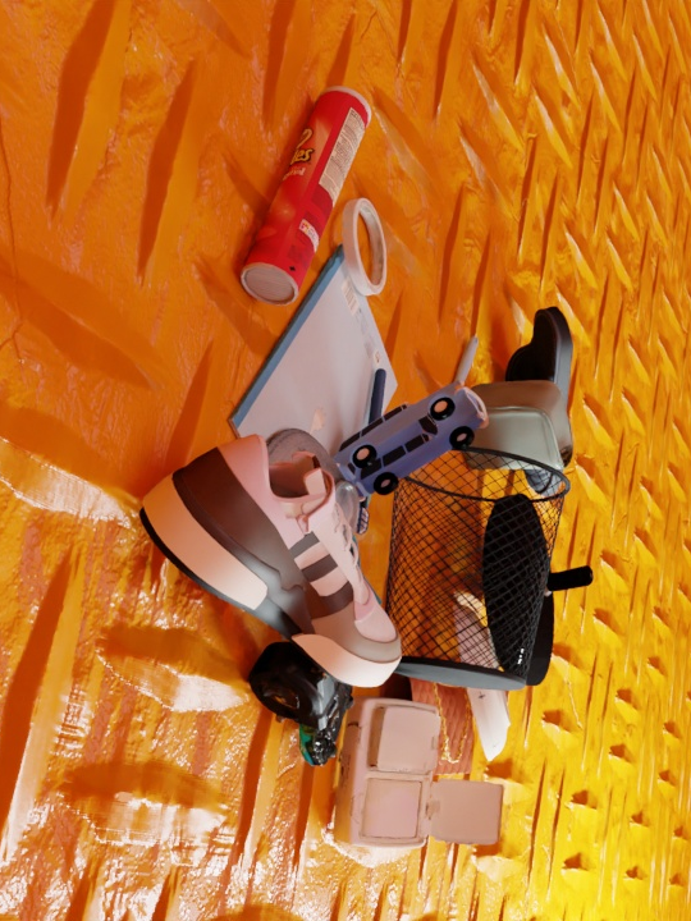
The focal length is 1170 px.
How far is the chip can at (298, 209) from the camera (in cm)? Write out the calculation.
Edge pixels: (349, 88), (261, 301)
Actual size across the line of sight: about 19.9 cm
Size in pixels = sqrt((349 - 261)^2 + (301 - 88)^2) = 230 px
Depth = focal length * actual size / size in pixels = 1170 * 19.9 / 230 = 101.2 cm
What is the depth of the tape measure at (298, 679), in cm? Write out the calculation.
Edge pixels: (269, 644), (346, 709)
Actual size across the line of sight: about 8.5 cm
Size in pixels = sqrt((346 - 269)^2 + (709 - 644)^2) = 101 px
Depth = focal length * actual size / size in pixels = 1170 * 8.5 / 101 = 98.5 cm
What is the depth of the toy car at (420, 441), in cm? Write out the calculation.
Edge pixels: (342, 478), (479, 397)
Actual size across the line of sight: about 14.9 cm
Size in pixels = sqrt((479 - 342)^2 + (478 - 397)^2) = 159 px
Depth = focal length * actual size / size in pixels = 1170 * 14.9 / 159 = 109.6 cm
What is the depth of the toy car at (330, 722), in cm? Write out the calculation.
Edge pixels: (336, 681), (310, 765)
Actual size across the line of sight: about 8.1 cm
Size in pixels = sqrt((336 - 310)^2 + (765 - 681)^2) = 88 px
Depth = focal length * actual size / size in pixels = 1170 * 8.1 / 88 = 107.7 cm
